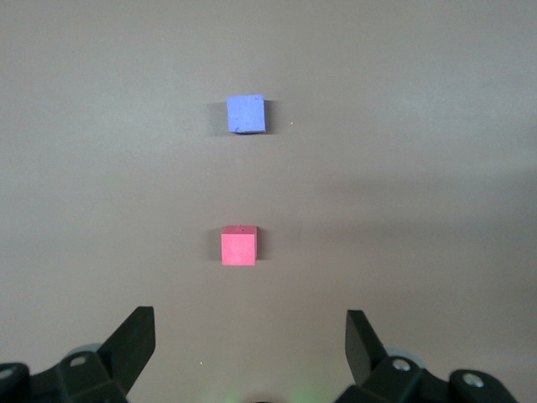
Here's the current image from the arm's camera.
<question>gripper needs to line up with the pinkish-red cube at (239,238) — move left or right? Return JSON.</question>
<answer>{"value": "left"}</answer>
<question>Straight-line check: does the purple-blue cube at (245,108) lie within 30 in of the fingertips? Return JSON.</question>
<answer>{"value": true}</answer>
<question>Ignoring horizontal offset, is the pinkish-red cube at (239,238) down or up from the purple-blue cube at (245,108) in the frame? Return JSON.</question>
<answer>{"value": "down"}</answer>
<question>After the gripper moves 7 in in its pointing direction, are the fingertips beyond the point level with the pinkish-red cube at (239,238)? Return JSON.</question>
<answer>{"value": false}</answer>
